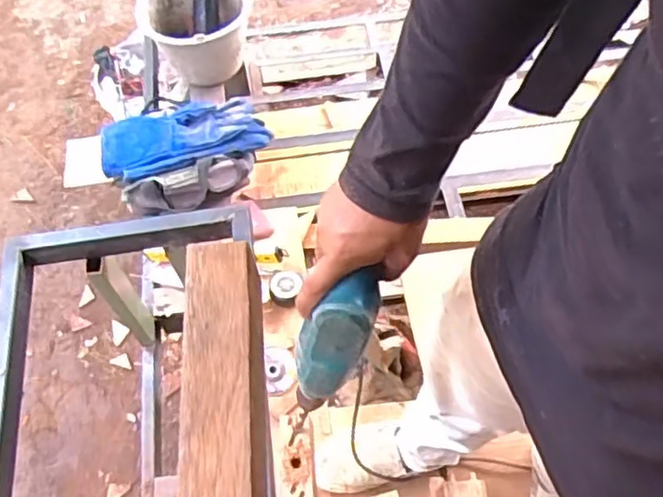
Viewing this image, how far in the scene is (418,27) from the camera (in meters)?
0.432

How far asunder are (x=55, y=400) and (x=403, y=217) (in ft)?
5.706

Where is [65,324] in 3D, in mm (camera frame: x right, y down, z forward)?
(-879, 251, 1993)

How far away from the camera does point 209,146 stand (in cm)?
139.2

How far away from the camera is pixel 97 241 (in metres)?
0.981

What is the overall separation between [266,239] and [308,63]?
128.2 centimetres

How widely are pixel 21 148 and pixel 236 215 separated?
1663mm

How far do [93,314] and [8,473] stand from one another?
1.180m

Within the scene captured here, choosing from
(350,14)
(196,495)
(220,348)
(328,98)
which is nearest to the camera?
(196,495)

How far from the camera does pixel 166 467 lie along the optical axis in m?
1.883

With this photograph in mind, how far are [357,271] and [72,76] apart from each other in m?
2.321

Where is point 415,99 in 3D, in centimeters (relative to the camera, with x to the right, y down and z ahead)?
(5.9, -10.5, 44.1)

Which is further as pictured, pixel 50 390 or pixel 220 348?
pixel 50 390

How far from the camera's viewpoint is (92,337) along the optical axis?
199.1 cm

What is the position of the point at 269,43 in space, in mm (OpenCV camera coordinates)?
(-251, -831, 2502)

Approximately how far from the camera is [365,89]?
209.6 cm

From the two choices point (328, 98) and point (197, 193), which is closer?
point (197, 193)

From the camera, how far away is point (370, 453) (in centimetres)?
111.5

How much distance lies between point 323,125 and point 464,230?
26.15 inches

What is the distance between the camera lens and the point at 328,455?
3.779ft

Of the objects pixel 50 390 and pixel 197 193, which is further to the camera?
pixel 50 390

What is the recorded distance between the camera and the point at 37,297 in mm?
2057

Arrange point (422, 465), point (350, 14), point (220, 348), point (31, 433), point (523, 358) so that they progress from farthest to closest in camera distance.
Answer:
point (350, 14)
point (31, 433)
point (422, 465)
point (523, 358)
point (220, 348)
